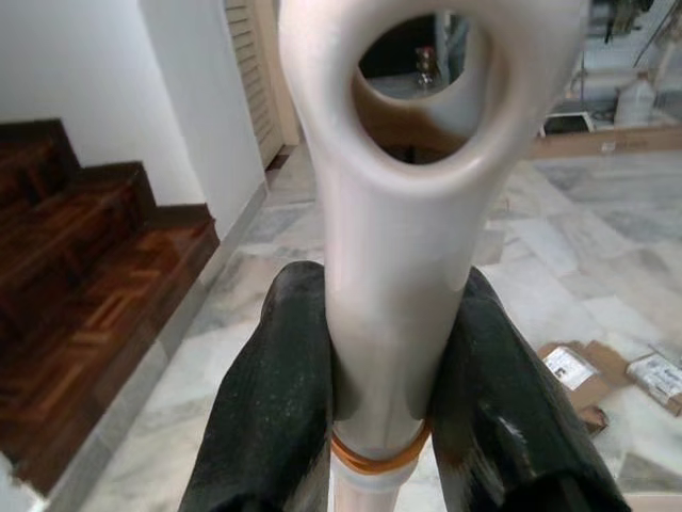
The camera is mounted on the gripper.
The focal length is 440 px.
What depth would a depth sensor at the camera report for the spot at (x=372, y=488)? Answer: Roughly 0.098 meters
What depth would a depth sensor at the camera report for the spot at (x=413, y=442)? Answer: Roughly 0.089 meters
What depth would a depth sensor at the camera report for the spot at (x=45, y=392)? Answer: Roughly 0.905 meters
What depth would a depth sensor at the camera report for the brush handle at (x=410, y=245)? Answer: Roughly 0.056 meters
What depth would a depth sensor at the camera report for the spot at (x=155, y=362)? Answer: Roughly 1.136 meters
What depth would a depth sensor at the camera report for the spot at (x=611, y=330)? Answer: Roughly 1.083 meters
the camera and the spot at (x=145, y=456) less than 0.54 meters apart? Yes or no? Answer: No
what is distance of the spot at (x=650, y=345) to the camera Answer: Roughly 1.031 meters
